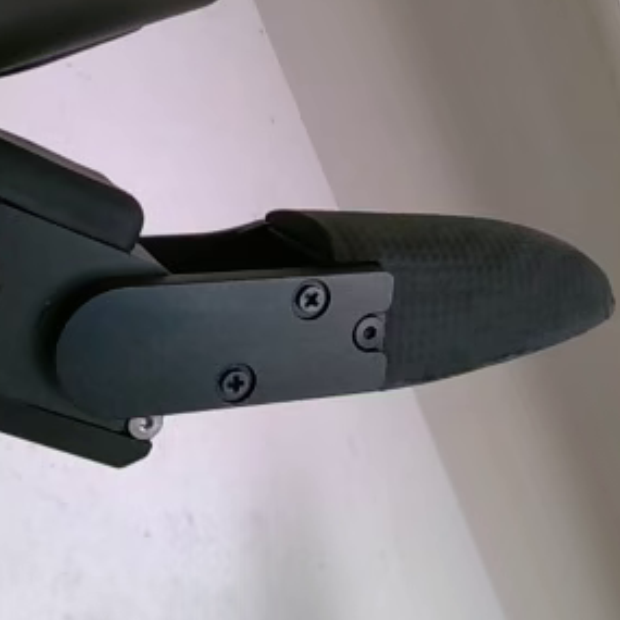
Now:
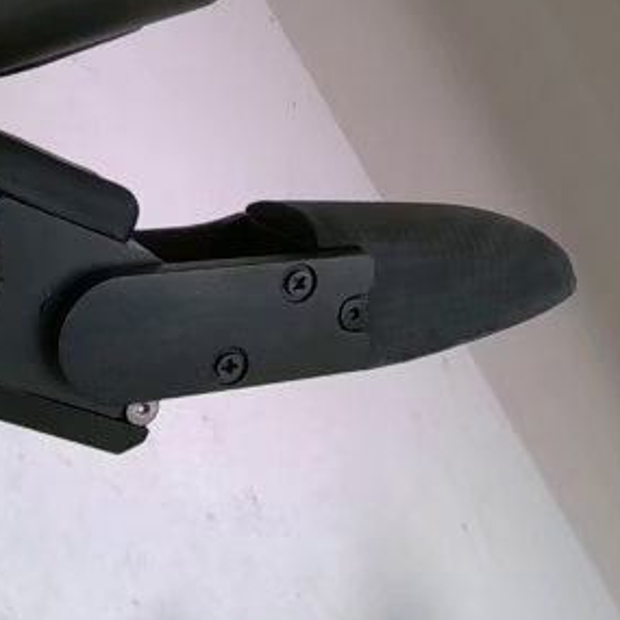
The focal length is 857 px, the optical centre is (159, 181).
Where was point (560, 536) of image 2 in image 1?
[468, 562]
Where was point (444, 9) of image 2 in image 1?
[432, 43]
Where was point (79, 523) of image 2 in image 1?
[23, 537]
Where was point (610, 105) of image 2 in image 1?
[576, 159]
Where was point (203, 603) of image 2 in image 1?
[130, 619]
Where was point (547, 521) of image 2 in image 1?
[458, 547]
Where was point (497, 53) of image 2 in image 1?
[476, 92]
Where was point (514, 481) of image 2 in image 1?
[433, 508]
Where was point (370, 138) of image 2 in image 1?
[343, 157]
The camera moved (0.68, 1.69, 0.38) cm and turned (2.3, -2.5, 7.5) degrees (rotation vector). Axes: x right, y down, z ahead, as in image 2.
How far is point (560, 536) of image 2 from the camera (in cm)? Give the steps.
In image 1: (468, 562)
Lens distortion: small
Without the rotation = (468, 562) rotated by (-2.3, 2.5, -7.5) degrees = (568, 563)
Shift in y = 563 − 536 = 27 px
Pixels from centre = 563 − 181 = 382 px
Depth = (focal length × move down − pixels from centre × move ahead) ÷ shift = (857 × 1.69 − 382 × 0.38) ÷ 27 = (1448.33 − 145.16) ÷ 27 = 1303.17 ÷ 27 = 48.3 cm
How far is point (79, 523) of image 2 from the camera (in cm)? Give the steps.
In image 1: (23, 537)
Lens distortion: small
Without the rotation = (23, 537) rotated by (-2.3, 2.5, -7.5) degrees = (109, 589)
Shift in y = 589 − 523 = 66 px
Pixels from centre = 589 − 181 = 408 px
Depth = (focal length × move down − pixels from centre × move ahead) ÷ shift = (857 × 1.69 − 408 × 0.38) ÷ 66 = (1448.33 − 155.04) ÷ 66 = 1293.29 ÷ 66 = 19.6 cm
